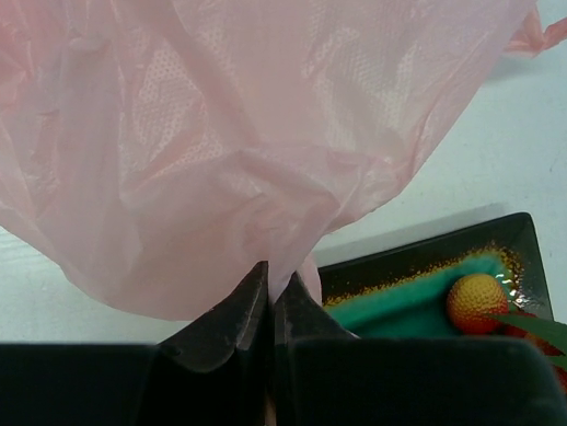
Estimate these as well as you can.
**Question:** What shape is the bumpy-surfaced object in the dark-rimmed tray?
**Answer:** It is round, like a ball.

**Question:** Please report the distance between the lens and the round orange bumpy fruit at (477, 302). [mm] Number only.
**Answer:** 270

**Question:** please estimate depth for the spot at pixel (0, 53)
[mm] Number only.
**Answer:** 213

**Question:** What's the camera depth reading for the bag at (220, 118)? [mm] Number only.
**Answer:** 222

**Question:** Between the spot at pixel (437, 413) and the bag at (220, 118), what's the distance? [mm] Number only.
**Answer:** 207

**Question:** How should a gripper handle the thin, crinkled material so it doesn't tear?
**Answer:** Pinch a gathered fold and lift gently.

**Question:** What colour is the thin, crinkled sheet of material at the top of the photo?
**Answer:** It is pale pink.

